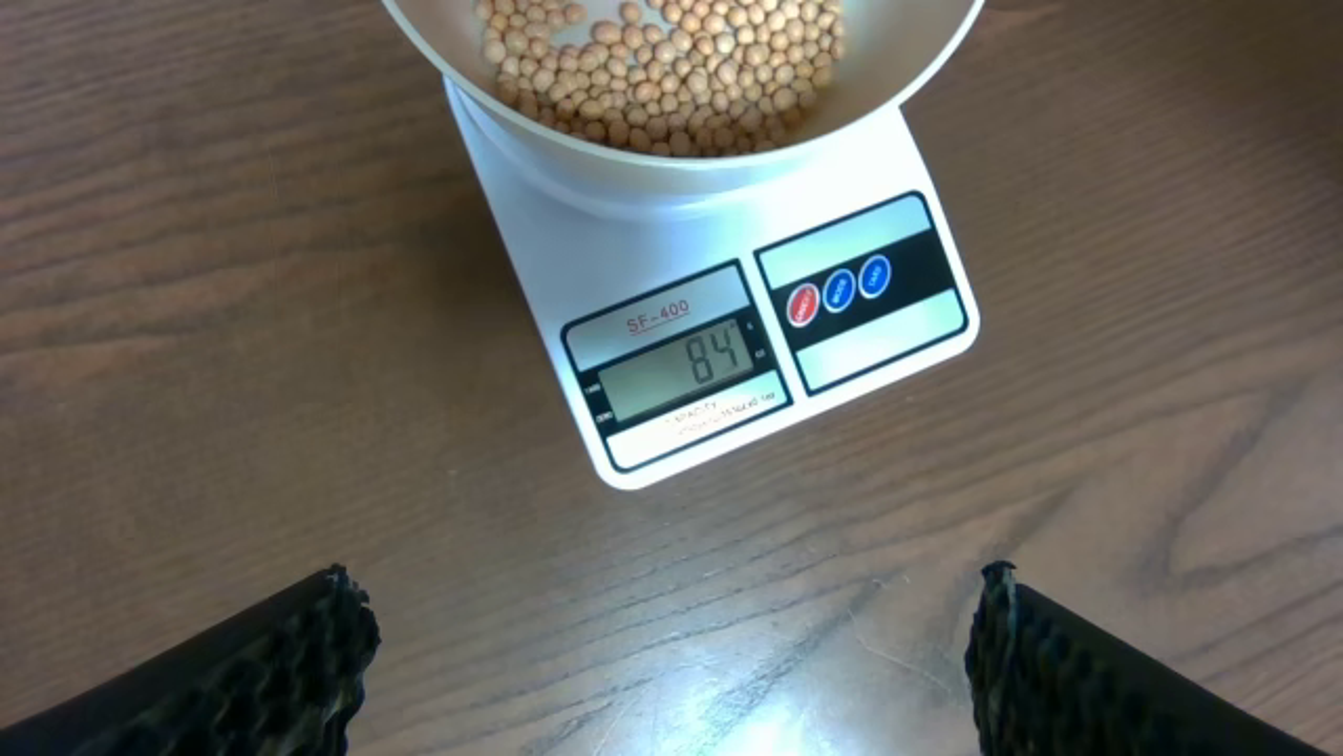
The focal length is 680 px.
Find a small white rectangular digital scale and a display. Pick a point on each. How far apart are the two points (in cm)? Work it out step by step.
Small white rectangular digital scale: pixel (739, 307), depth ≈ 24.5 cm
Display: pixel (701, 360), depth ≈ 24.4 cm
Offset in the image plane ≈ 2.3 cm
Depth offset = 24.5 - 24.4 = 0.1 cm
Straight-line distance = √(offset in the image plane² + depth offset²) = √(2.3² + 0.1²) = 2.3 cm
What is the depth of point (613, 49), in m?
0.22
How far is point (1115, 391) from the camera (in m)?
0.28
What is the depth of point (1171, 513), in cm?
27.2
